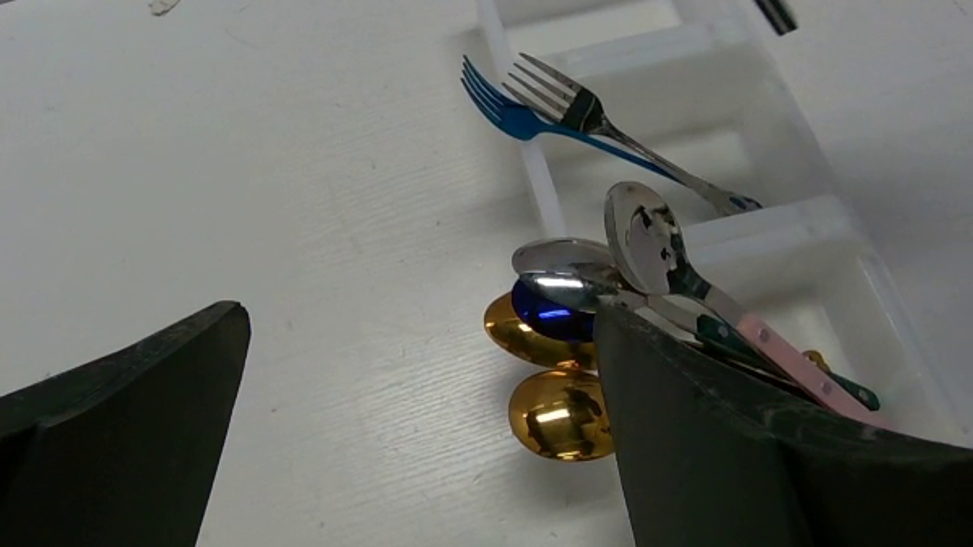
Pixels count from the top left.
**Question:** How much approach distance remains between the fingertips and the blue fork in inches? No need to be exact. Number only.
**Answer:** 7

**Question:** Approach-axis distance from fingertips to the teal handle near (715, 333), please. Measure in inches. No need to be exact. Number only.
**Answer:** 3

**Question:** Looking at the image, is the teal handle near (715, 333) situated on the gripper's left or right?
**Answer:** right

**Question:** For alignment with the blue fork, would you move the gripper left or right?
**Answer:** right

